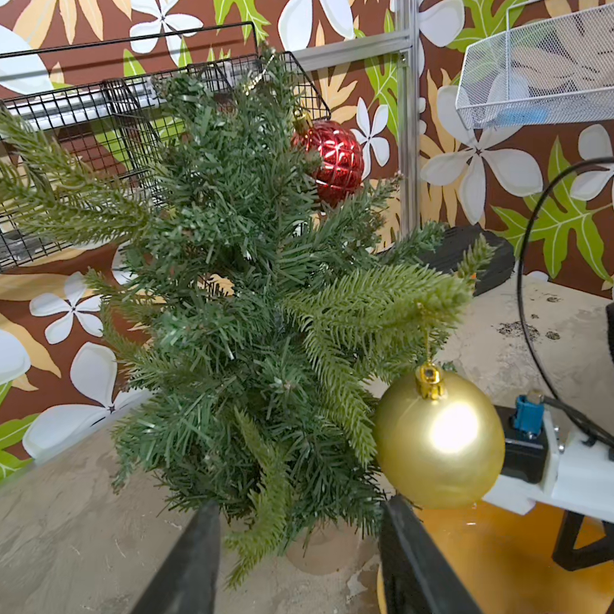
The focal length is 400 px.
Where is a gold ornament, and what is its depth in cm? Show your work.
Pixel: (438, 432)
Edges: (395, 487), (481, 391)
Apparent size = sqrt((481 - 395)**2 + (487 - 391)**2) = 129 px
Real size ~ 5.4 cm
Distance from the camera = focal length * real size / apparent size = 400 * 5.4 / 129 = 16.7 cm
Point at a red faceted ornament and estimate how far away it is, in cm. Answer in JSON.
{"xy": [338, 136], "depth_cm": 24.8}
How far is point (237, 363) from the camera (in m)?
0.240
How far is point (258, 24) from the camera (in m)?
0.600
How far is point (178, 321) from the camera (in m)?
0.176
